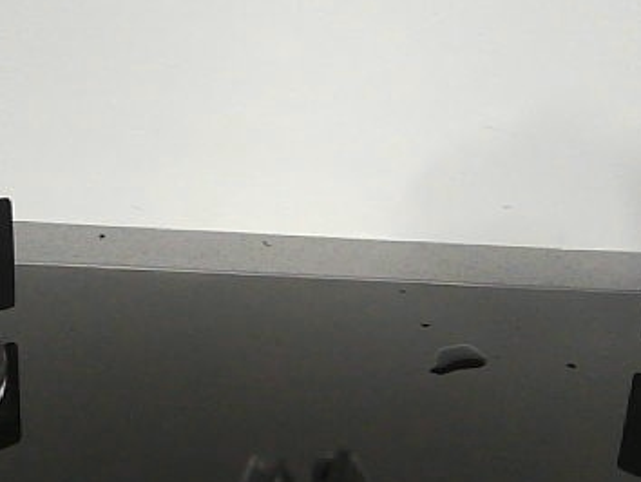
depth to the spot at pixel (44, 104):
0.541 m.
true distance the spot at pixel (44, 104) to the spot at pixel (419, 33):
0.230 m.
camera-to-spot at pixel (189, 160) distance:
0.557 m.
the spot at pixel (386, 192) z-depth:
0.570 m.
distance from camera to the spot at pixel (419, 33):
0.542 m.
